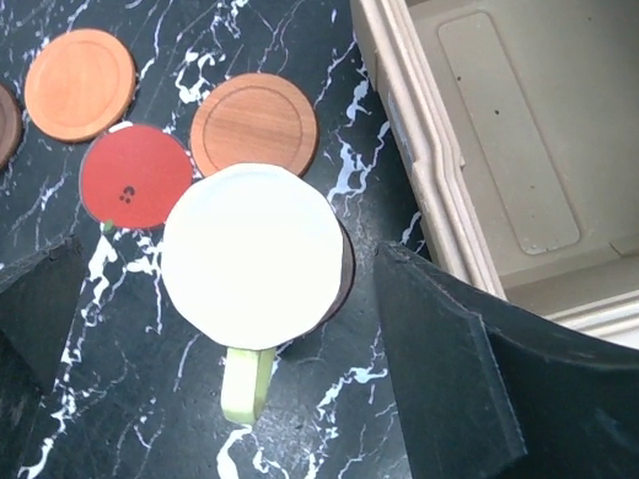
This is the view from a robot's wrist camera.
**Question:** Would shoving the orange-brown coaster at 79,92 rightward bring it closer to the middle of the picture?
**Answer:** Yes.

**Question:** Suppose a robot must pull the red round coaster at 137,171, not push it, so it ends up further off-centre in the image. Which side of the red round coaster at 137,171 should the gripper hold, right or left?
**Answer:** Left.

